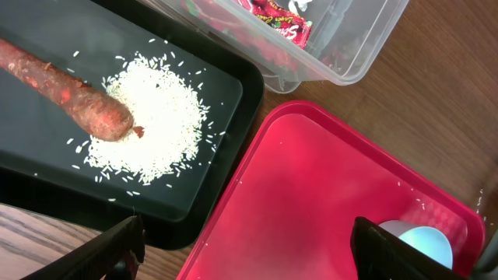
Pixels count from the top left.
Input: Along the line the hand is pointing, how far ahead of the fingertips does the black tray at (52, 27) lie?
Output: 165 mm
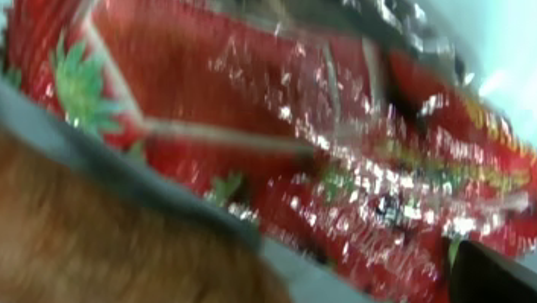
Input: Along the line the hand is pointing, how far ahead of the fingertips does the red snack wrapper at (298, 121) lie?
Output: 18 mm
